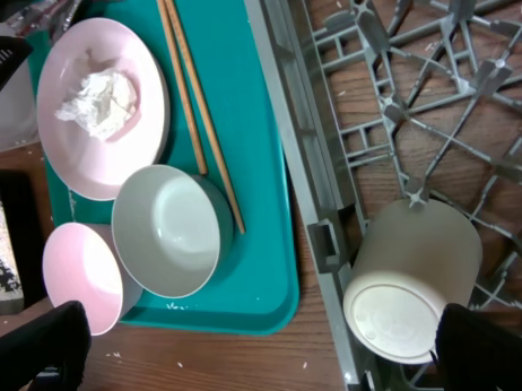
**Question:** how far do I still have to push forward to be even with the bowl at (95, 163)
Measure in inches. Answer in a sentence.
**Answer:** In the gripper's forward direction, the gap from the tips to the bowl at (95, 163) measures 12.2 in.

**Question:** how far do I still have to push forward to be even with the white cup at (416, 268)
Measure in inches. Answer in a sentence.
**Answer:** In the gripper's forward direction, the gap from the tips to the white cup at (416, 268) measures 3.1 in.

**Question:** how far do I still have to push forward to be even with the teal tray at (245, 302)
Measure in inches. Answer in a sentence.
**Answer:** In the gripper's forward direction, the gap from the tips to the teal tray at (245, 302) measures 8.0 in.

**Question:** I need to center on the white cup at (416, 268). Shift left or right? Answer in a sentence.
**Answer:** Relative to my fingers, the white cup at (416, 268) is on my right.

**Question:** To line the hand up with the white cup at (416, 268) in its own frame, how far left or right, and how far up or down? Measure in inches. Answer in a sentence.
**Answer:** The alignment correction needed for the white cup at (416, 268) in the gripper's frame is 3.0 in to the right and 1.6 in down.

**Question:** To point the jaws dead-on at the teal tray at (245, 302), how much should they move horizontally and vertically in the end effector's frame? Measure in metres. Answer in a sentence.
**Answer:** The in-plane displacement from the gripper axis to the teal tray at (245, 302) amounts to 0.016 m to the left and 0.174 m down.

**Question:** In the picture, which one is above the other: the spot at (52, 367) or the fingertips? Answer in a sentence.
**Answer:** In the picture, the fingertips are above the spot at (52, 367).

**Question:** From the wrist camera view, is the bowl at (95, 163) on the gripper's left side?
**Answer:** yep

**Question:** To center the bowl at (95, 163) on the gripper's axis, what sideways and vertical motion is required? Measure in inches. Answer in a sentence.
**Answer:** To center the bowl at (95, 163) on the tool axis, the gripper moves 7.4 in to the left and 2.9 in down.

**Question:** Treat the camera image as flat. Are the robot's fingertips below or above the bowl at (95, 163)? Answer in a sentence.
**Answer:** The robot's fingertips appear below the bowl at (95, 163) in the camera image.

